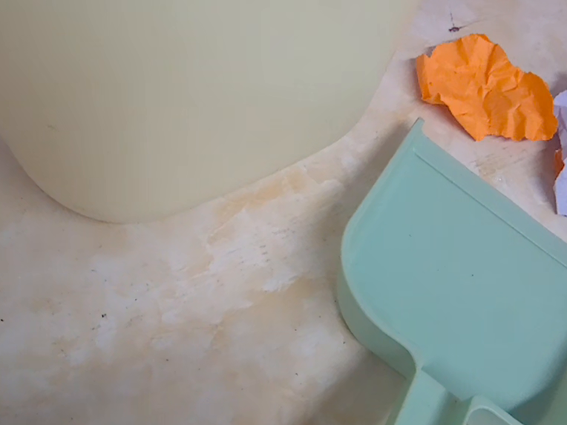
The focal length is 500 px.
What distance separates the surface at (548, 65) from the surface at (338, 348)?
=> 242 millimetres
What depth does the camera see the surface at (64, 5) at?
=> 128 millimetres
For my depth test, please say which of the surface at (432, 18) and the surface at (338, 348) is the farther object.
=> The surface at (432, 18)
